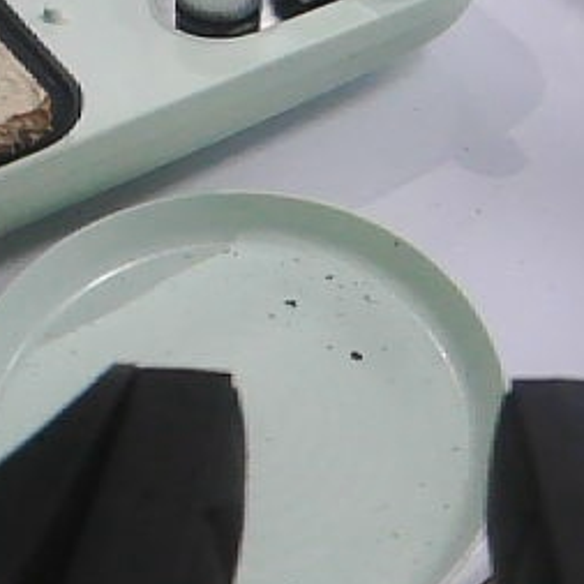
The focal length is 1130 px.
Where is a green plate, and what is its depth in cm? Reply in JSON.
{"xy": [363, 365], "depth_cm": 41.3}
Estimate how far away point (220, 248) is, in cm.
44.2
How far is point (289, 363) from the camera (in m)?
0.410
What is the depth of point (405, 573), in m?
0.360
